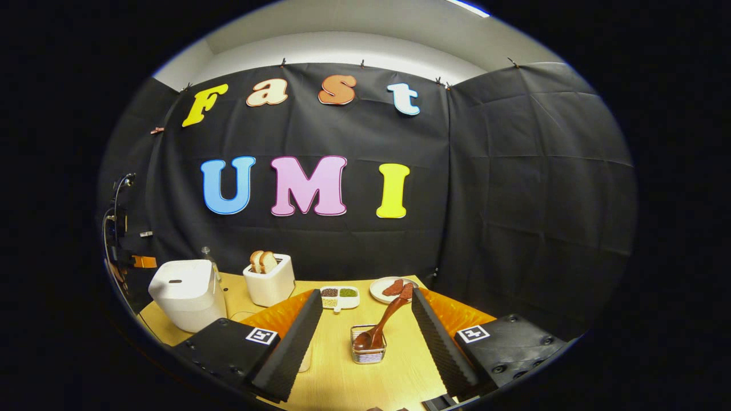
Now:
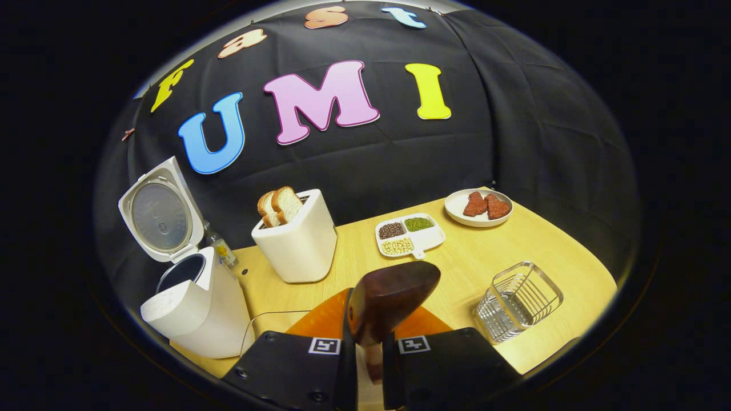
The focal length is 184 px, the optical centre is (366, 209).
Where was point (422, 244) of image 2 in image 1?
[342, 304]
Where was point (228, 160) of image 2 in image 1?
[234, 209]
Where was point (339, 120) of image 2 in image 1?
[316, 208]
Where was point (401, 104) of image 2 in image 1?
[366, 201]
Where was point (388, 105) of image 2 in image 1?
[356, 201]
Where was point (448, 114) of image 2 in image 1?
[402, 214]
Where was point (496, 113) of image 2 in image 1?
[451, 211]
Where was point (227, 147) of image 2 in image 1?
[235, 199]
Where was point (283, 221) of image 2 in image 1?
[263, 271]
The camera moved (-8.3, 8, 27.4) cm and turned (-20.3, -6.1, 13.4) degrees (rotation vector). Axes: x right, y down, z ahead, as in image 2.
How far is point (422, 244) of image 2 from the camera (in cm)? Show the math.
Same point in image 1: (342, 304)
Lens distortion: too large to triangulate
Depth by eye ~ 39.5 cm
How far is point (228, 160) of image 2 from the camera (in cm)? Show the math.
Same point in image 1: (234, 209)
Lens distortion: too large to triangulate
Depth by eye ~ 49.7 cm
